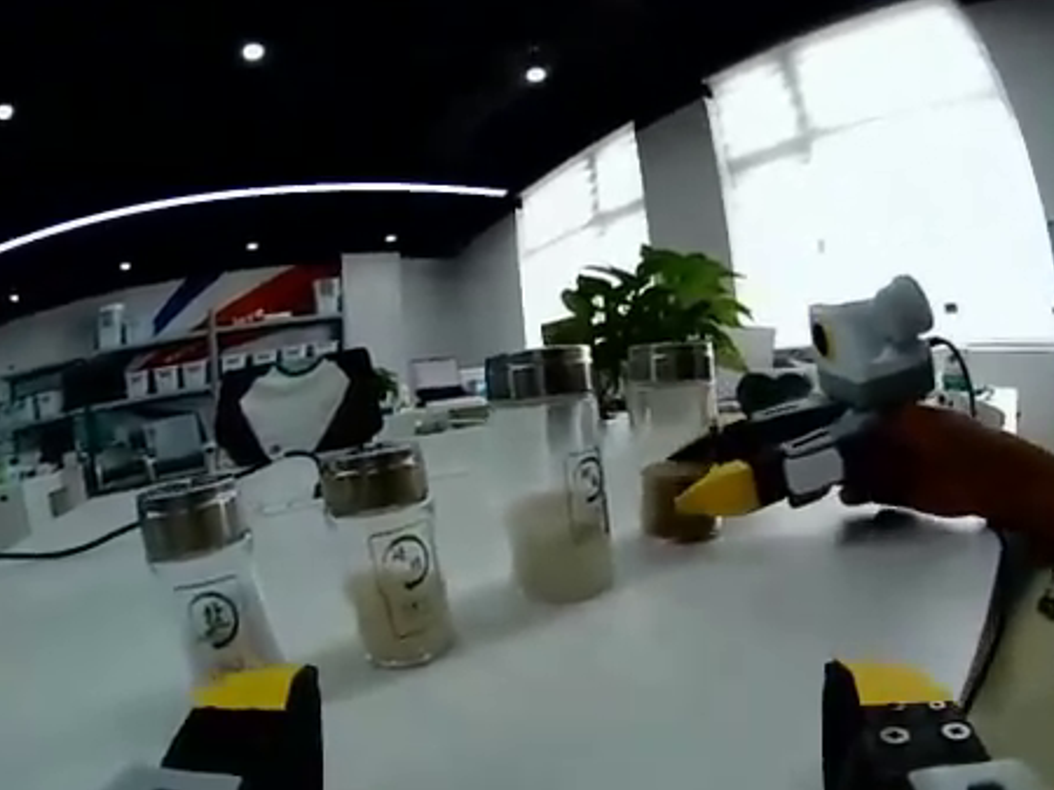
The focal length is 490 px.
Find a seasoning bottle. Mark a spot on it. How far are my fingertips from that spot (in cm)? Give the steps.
Where the fingertips would meet: pixel (566, 644), depth ≈ 12.4 cm
Seasoning bottle: pixel (542, 392), depth ≈ 22.3 cm
Ahead = object depth - fingertip depth = 22.3 - 12.4 = 9.9 cm
Right of the fingertips ≈ -1.3 cm
Down from the fingertips ≈ -7.8 cm
Distance = √(ahead² + right² + down²) = √(9.9² + (-1.3)² + (-7.8)²) = 12.7 cm
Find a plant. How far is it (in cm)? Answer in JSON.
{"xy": [671, 298], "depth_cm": 89.8}
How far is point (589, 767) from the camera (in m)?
0.123
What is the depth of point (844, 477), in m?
0.252
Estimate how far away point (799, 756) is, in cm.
11.2
